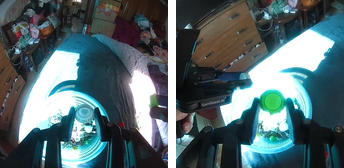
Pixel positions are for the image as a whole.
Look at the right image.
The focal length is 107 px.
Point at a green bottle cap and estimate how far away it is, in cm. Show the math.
Location: (272, 101)
Edge pixels: (264, 92), (280, 111)
Apparent span = sqrt((280 - 264)^2 + (111 - 92)^2) = 25 px
Real span ≈ 2.6 cm
Depth = focal length * real span / apparent span = 107 * 2.6 / 25 = 11.1 cm
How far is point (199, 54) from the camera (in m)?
0.914
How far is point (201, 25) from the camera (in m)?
0.775
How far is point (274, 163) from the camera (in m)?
0.356
